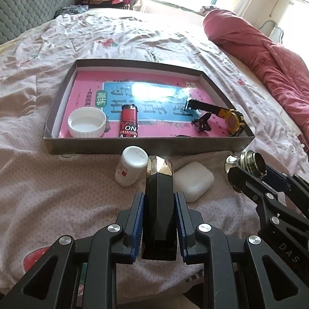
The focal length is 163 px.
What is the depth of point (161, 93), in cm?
29.6
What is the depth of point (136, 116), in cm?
22.3
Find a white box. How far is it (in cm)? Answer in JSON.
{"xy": [193, 180], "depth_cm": 19.5}
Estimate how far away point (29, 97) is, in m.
0.202
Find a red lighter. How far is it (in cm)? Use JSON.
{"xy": [128, 121], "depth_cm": 21.3}
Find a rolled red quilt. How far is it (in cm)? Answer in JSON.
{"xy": [282, 73], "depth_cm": 62.5}
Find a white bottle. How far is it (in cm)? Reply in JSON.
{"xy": [130, 166], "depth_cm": 15.2}
